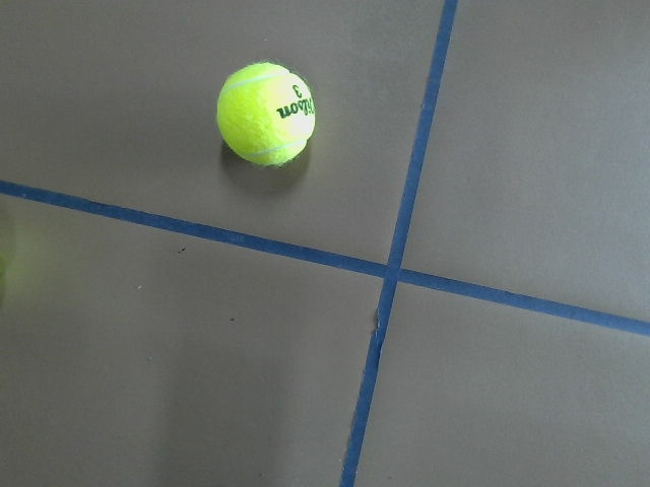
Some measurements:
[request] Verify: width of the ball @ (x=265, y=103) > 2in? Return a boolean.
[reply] True
